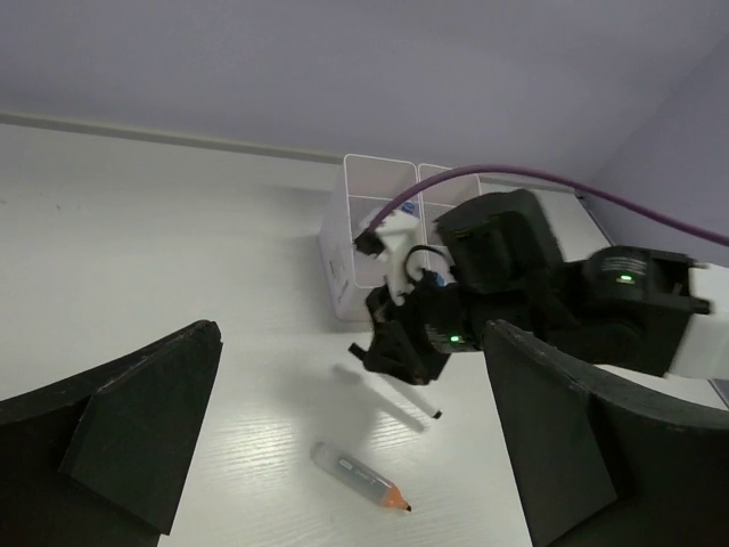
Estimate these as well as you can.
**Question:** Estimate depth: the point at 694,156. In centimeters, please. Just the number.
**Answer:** 79

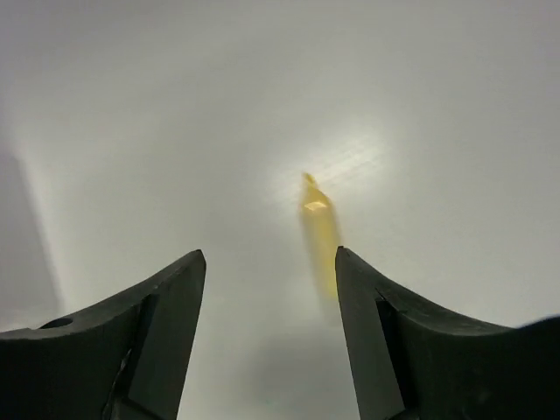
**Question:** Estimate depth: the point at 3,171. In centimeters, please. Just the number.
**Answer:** 28

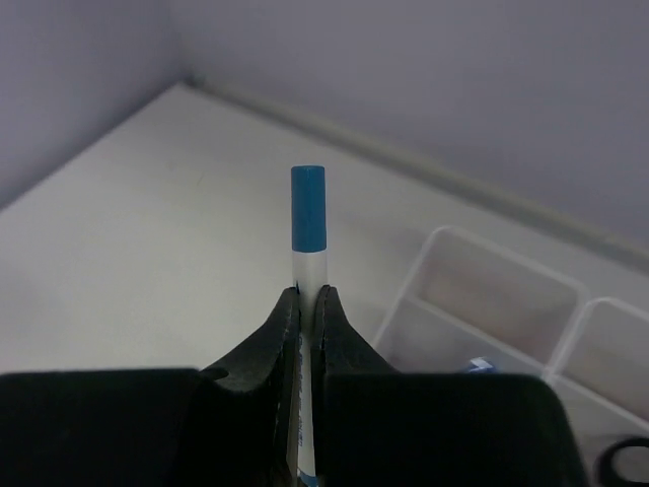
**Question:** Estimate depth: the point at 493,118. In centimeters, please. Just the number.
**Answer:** 41

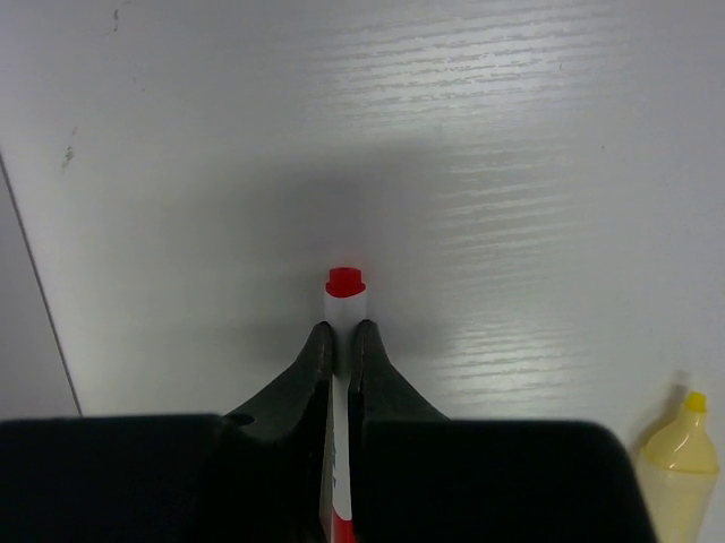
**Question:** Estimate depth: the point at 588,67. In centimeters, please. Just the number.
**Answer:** 12

